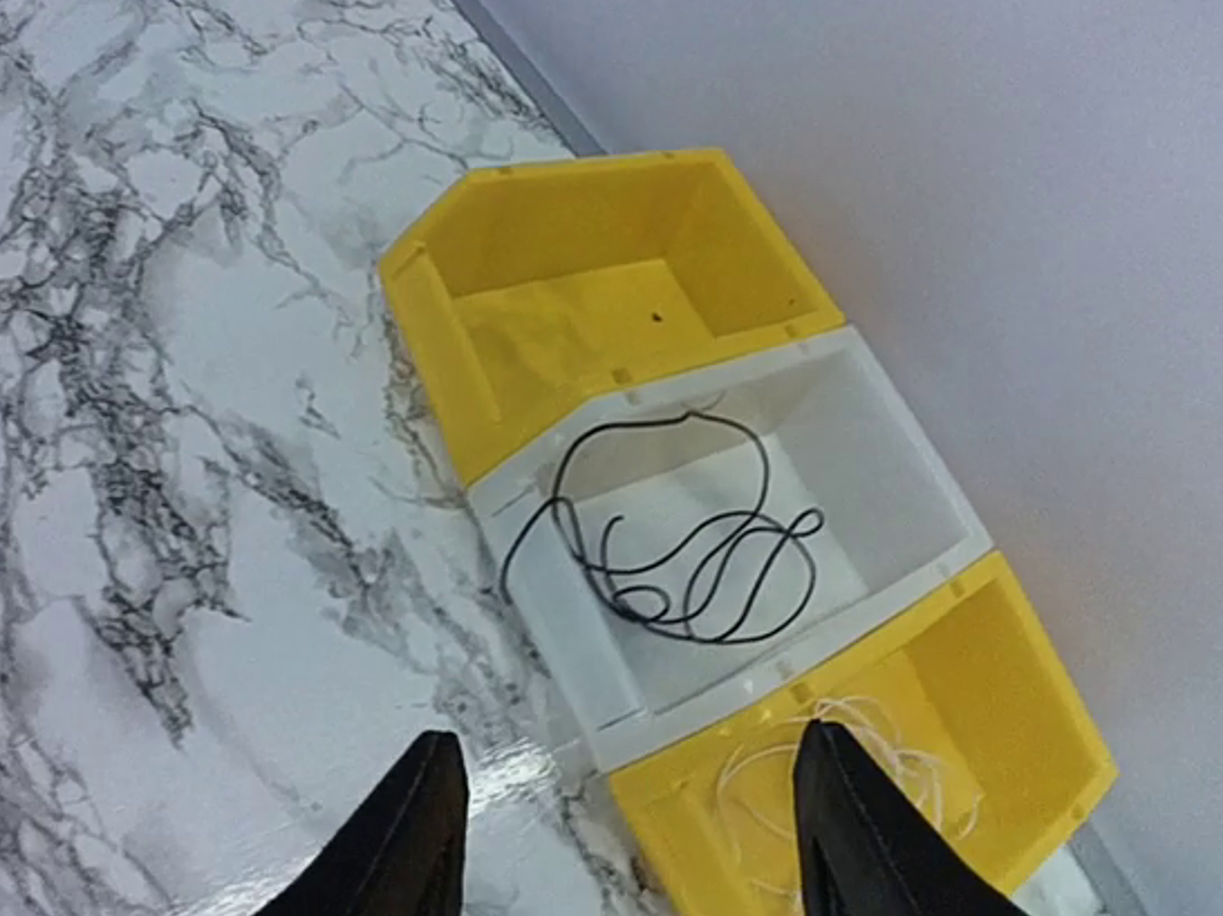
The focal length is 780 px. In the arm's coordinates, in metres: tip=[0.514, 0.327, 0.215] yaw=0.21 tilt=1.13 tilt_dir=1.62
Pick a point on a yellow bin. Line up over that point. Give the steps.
Yellow bin: at (558, 283)
Where the gripper would land: (456, 833)
Offset right in the picture ≈ 0.027 m
Offset up in the picture ≈ 0.269 m
Picture right, in the arm's axes = (cos(yaw), sin(yaw)) = (cos(0.21), sin(0.21)) = (0.978, 0.208)
Picture up, in the arm's axes = (-sin(yaw), cos(yaw)) = (-0.208, 0.978)
Move = offset right * picture right + offset up * picture up = 0.027 * (0.978, 0.208) + 0.269 * (-0.208, 0.978) = (-0.030, 0.269) m
Goal = tip + move = (0.514, 0.327) + (-0.030, 0.269) = (0.484, 0.596) m
Length of the move = sqrt((-0.030)^2 + 0.269^2) = 0.271 m
Lined up already (within 0.02 m)? 0.271 >= 0.02, so no
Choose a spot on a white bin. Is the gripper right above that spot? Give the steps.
White bin: at (852, 455)
Where the gripper would land: (456, 833)
Offset right in the picture ≈ 0.161 m
Offset up in the picture ≈ 0.166 m
Picture right, in the arm's axes = (cos(yaw), sin(yaw)) = (cos(0.21), sin(0.21)) = (0.978, 0.208)
Picture up, in the arm's axes = (-sin(yaw), cos(yaw)) = (-0.208, 0.978)
Move = offset right * picture right + offset up * picture up = 0.161 * (0.978, 0.208) + 0.166 * (-0.208, 0.978) = (0.123, 0.196) m
Goal = tip + move = (0.514, 0.327) + (0.123, 0.196) = (0.637, 0.523) m
Length of the move = sqrt(0.123^2 + 0.196^2) = 0.231 m
Lined up (within 0.02 m)? 0.231 >= 0.02, so no
